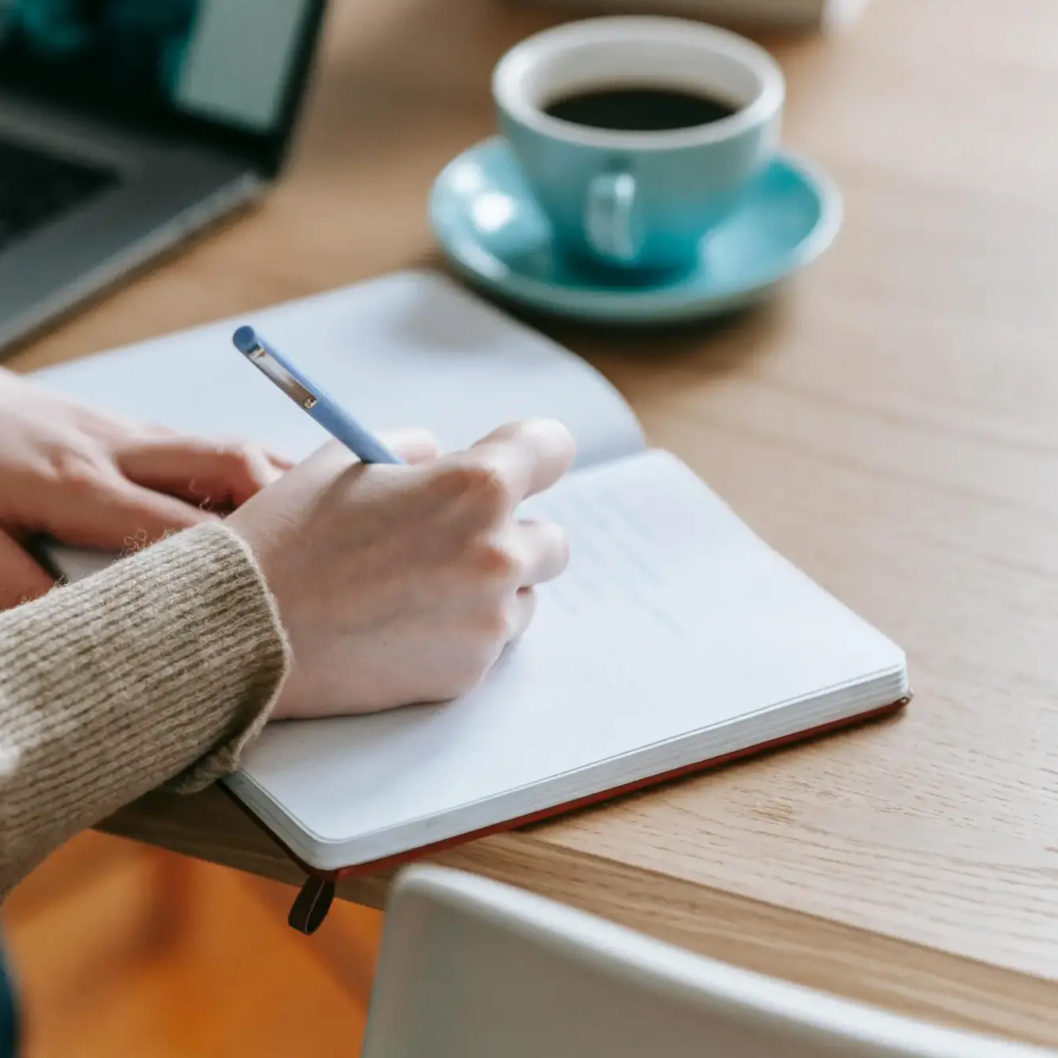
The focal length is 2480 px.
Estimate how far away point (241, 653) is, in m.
0.685
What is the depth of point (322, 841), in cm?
65.1
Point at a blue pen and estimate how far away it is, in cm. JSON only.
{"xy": [312, 399], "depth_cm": 71.0}
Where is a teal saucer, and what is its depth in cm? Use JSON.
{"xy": [592, 292], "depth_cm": 87.4}
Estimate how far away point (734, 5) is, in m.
1.094
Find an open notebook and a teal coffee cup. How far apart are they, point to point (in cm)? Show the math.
Open notebook: pixel (598, 630), depth ≈ 72.3 cm
Teal coffee cup: pixel (638, 134), depth ≈ 88.6 cm
Offset in the image plane ≈ 16.8 cm
Depth offset = 88.6 - 72.3 = 16.3 cm
Straight-line distance = √(offset in the image plane² + depth offset²) = √(16.8² + 16.3²) = 23.4 cm
